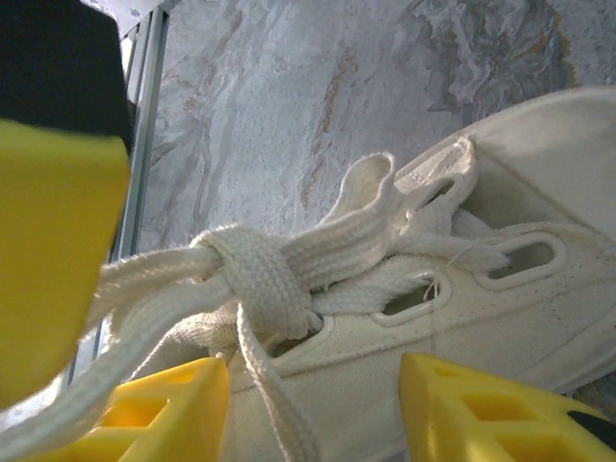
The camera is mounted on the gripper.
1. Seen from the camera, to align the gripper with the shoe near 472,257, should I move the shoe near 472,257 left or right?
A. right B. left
B
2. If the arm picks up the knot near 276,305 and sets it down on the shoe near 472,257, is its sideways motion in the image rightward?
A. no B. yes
B
